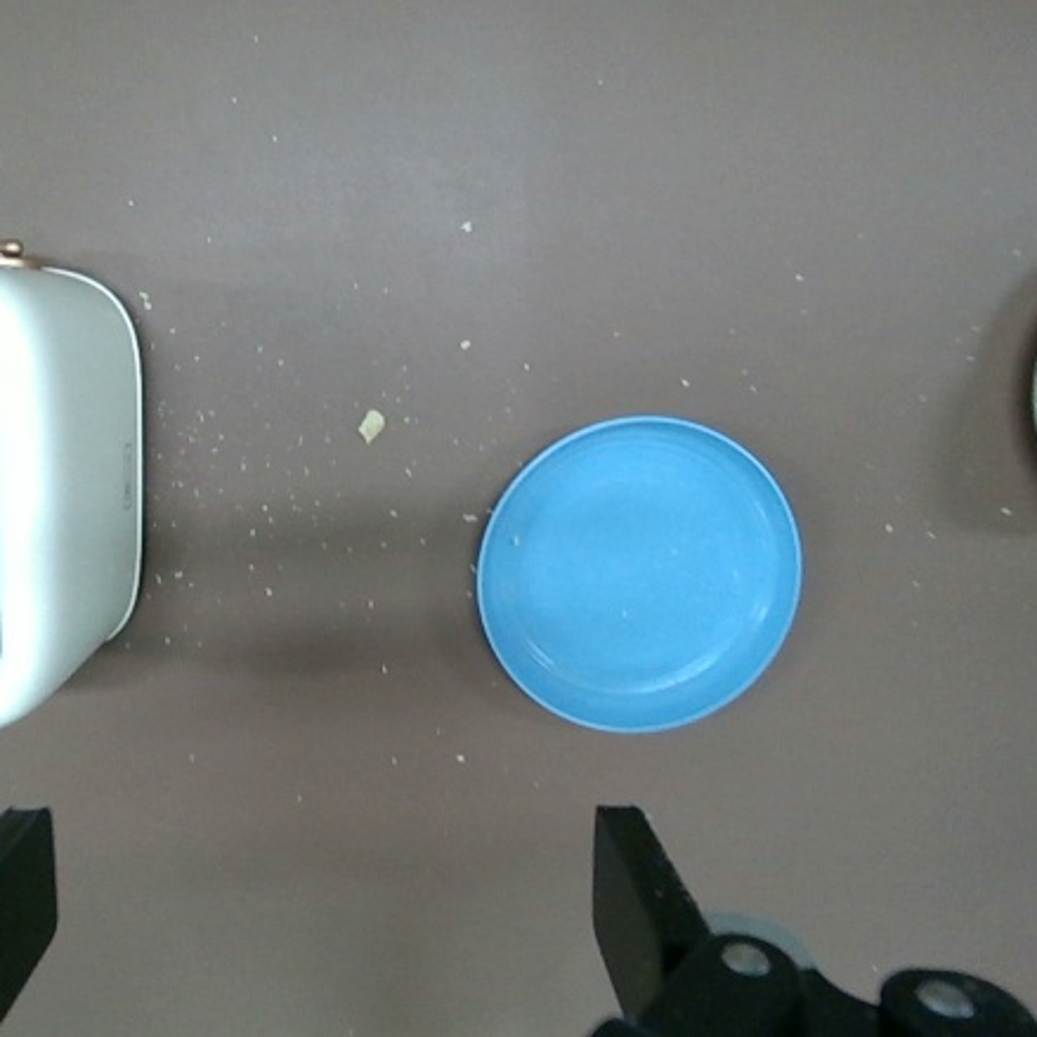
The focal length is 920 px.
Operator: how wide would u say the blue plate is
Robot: roughly 8 inches
